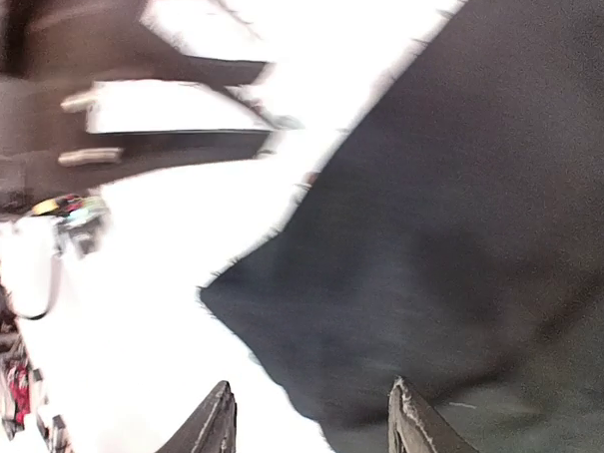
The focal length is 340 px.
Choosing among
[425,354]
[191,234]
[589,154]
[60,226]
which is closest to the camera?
[589,154]

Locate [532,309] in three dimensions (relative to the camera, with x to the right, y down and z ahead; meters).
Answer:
(0.108, 0.040, 0.132)

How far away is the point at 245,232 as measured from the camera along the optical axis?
21.5 centimetres

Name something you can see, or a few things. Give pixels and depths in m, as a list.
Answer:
- dark cloth (455, 233): 0.151 m

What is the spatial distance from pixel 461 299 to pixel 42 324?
0.648 m

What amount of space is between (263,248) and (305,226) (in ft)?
0.108

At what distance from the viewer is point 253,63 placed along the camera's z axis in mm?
130

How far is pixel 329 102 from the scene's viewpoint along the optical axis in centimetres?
18.1

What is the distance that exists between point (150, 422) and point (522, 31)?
44.2cm

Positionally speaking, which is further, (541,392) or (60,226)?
(60,226)

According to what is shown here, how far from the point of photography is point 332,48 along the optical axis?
7.03 inches

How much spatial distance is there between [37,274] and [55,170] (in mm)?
551

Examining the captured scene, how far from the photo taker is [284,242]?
19.9cm

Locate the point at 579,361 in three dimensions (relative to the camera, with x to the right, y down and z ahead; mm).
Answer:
(135, 67, 118)

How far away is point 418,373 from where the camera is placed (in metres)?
0.161

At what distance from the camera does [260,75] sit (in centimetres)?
13.6

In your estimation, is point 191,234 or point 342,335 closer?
point 342,335

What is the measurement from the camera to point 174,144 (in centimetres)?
9.8
